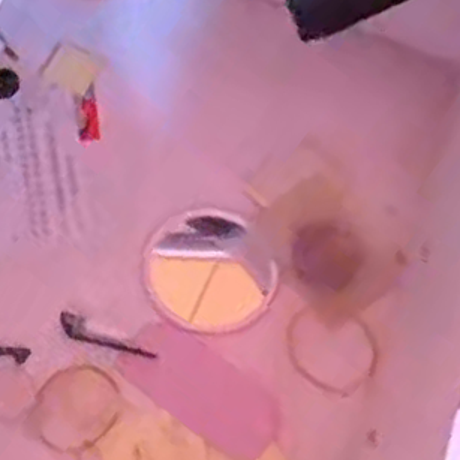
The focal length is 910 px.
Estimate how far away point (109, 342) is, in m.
0.426
